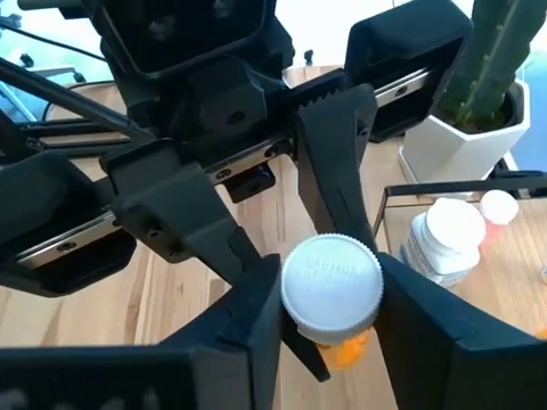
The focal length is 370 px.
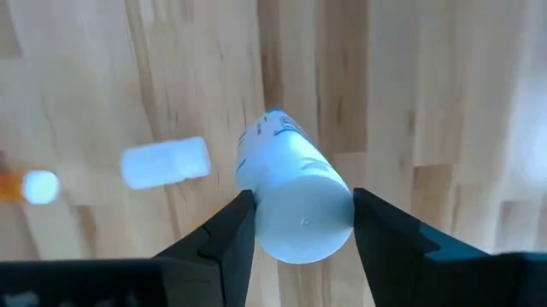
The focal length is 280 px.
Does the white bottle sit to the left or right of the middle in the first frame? right
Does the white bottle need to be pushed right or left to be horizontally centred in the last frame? right
